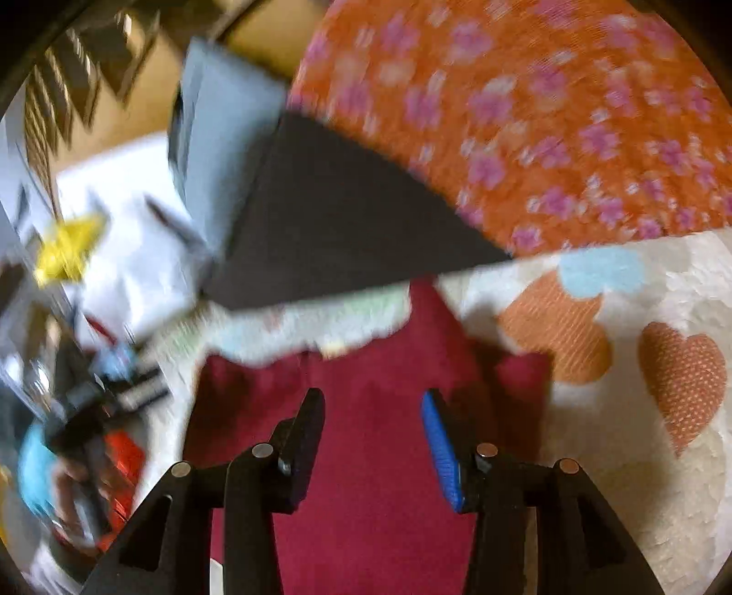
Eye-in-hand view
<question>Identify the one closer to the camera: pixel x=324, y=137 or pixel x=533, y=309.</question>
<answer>Pixel x=533, y=309</answer>
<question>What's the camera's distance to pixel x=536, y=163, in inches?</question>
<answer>7.5 inches</answer>
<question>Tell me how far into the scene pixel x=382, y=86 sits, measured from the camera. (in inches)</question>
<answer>7.6 inches</answer>
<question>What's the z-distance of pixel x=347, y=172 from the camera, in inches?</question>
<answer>10.6 inches</answer>
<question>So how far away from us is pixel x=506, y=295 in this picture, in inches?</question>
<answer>9.3 inches</answer>
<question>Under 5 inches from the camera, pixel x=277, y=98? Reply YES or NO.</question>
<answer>NO</answer>
